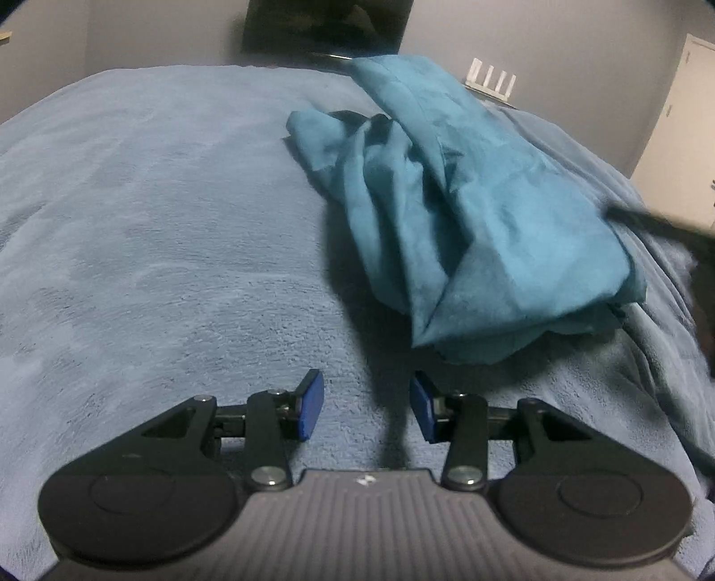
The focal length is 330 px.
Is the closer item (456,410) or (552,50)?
(456,410)

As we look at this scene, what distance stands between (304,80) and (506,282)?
2.037 ft

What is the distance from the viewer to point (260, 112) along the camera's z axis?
0.375 meters

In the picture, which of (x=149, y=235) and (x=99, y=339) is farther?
(x=149, y=235)

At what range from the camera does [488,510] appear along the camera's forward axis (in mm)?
49

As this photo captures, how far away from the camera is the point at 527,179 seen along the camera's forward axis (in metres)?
0.244

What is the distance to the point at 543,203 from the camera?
8.72 inches

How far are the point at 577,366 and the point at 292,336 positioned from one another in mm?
225

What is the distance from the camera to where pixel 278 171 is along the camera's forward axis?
0.958 ft

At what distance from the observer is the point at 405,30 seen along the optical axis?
4.085ft

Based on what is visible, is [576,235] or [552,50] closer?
[576,235]

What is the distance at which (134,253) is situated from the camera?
7.23 inches

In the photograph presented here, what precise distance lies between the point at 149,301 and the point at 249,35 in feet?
5.421

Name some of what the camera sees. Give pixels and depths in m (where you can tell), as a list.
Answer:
- pale blue bedspread (157, 224): 0.207 m
- teal garment (469, 215)

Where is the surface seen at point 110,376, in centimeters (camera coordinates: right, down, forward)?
(-13.1, 4.1, 12.9)

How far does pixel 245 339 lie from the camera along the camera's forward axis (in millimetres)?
175

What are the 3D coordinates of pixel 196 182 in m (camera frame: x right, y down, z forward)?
(-0.148, -0.098, 0.250)

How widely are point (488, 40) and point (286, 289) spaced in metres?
1.947
